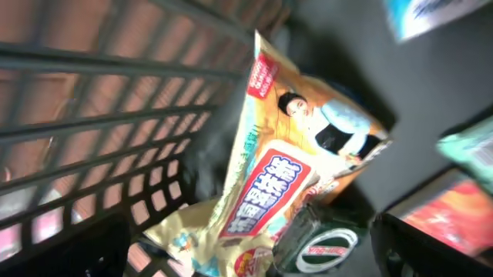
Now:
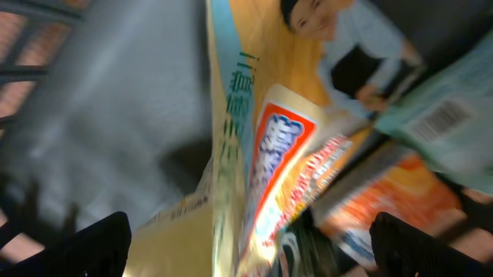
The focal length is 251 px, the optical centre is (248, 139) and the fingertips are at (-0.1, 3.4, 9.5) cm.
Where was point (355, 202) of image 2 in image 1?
[415, 216]
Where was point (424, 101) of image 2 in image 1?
[483, 133]
